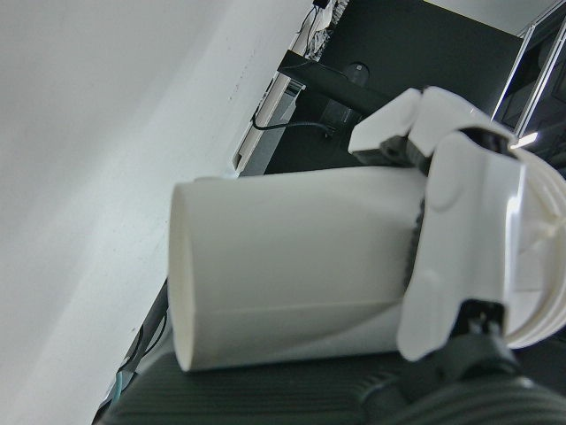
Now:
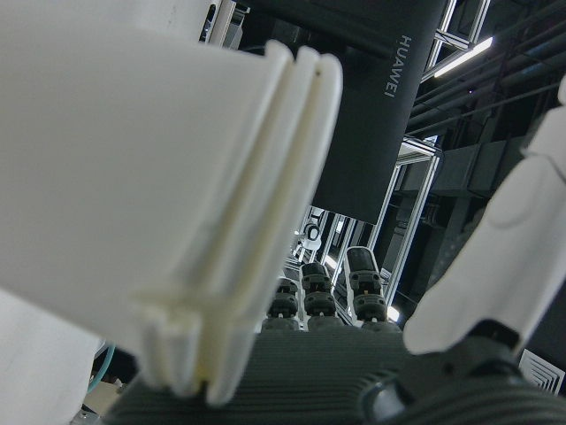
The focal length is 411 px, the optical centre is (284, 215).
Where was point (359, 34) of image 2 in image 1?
hidden
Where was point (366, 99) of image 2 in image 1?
hidden
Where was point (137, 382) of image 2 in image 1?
on the gripper
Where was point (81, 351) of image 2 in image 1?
[81, 410]
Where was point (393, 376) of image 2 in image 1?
on the gripper
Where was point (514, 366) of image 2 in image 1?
on the gripper
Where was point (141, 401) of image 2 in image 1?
on the gripper
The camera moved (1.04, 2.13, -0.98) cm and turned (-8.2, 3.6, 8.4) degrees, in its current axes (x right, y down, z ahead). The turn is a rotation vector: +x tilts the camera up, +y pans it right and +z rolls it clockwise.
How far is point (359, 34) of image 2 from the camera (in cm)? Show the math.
Same point in image 1: hidden, so can't triangulate
Depth ≈ 61.4 cm
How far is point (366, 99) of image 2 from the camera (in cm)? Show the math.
Same point in image 1: hidden, so can't triangulate
Depth ≈ 68.7 cm
